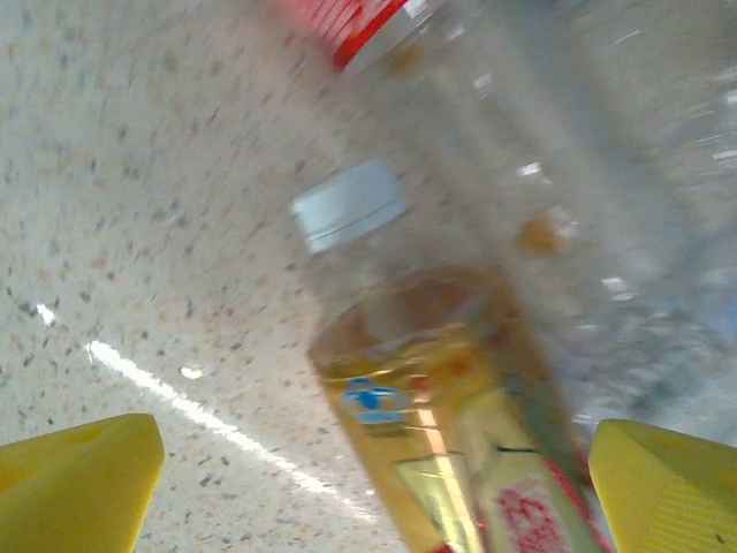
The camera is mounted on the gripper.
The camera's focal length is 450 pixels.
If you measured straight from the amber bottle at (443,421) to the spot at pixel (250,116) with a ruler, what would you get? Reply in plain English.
Best guess: 11 centimetres.
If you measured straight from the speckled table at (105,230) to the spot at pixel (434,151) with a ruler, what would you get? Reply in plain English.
Best guess: 12 centimetres.
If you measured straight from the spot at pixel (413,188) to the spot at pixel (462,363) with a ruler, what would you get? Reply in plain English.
Best guess: 8 centimetres.
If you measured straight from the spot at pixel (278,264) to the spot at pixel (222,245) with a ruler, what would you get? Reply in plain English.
Best guess: 2 centimetres.
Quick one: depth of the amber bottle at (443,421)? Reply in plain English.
The amber bottle at (443,421) sits about 11 centimetres away.
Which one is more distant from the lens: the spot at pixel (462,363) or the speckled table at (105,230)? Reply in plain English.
It would be the speckled table at (105,230).
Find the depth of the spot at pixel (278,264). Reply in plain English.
Roughly 16 centimetres.
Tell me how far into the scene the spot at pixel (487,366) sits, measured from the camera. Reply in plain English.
Maybe 11 centimetres.
